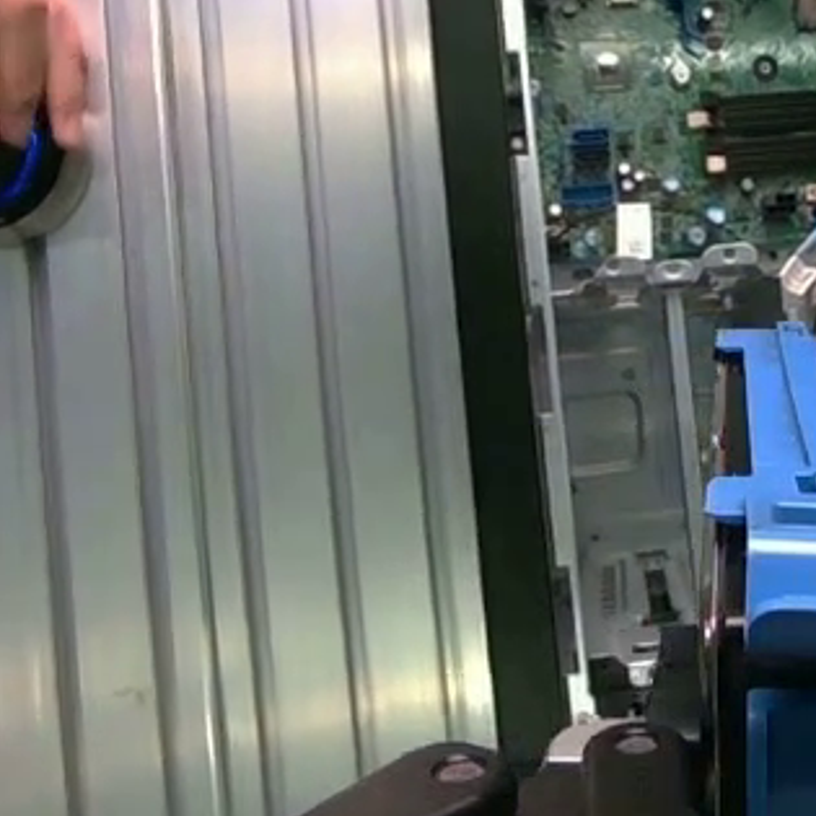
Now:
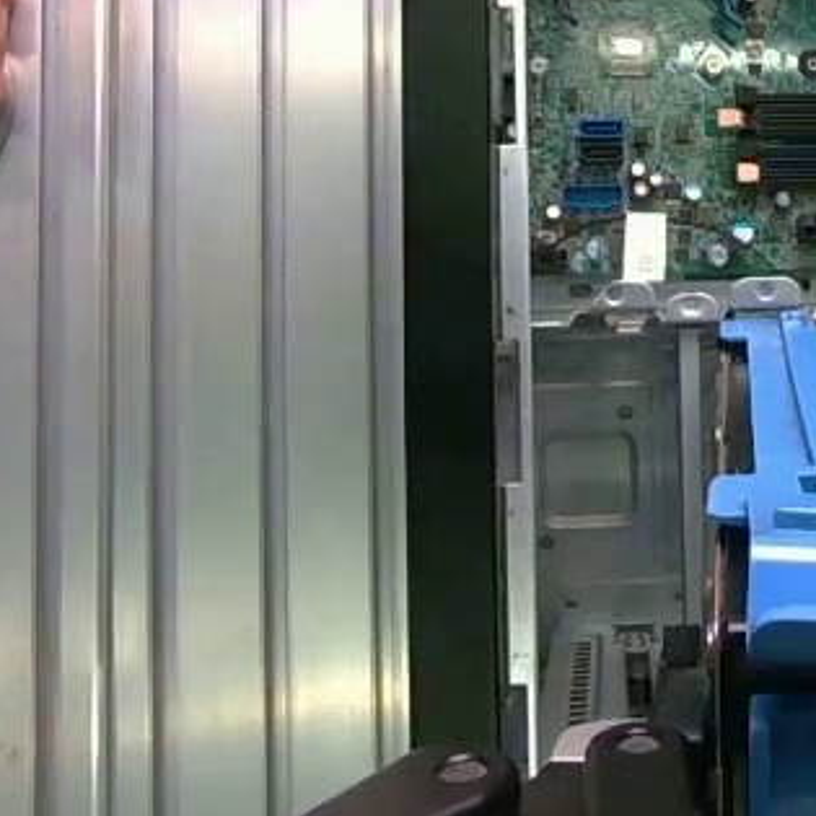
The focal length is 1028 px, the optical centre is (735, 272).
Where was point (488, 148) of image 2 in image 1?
[506, 160]
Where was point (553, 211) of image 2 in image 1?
[555, 208]
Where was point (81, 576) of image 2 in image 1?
[182, 545]
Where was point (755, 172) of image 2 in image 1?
[722, 163]
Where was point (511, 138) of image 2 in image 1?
[521, 150]
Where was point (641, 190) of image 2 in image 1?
[627, 185]
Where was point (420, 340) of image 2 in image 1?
[469, 309]
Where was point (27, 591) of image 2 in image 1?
[138, 561]
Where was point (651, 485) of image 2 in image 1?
[654, 434]
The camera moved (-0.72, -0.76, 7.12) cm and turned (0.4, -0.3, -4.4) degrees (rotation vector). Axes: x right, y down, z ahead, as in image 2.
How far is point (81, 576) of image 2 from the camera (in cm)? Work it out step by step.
Match in image 1: (182, 545)
Lens distortion: too large to triangulate
Depth by eye ≈ 37.2 cm
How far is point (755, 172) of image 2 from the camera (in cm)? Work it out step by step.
Match in image 1: (722, 163)
Lens distortion: small
With the camera's turn undone = (722, 163) rotated by (-0.4, 0.3, 4.4) degrees = (736, 170)
Disparity in x = 736 - 755 = -19 px
Pixels from centre = 736 - 735 = 1 px
Depth = (focal length * move right - pixels from centre * move ahead) / disparity = (1028 * (-0.72) - 1 * 7.12) / (-19) = (-740.16 - 7.12) / (-19) = -747.28 / (-19) = 39.3 cm
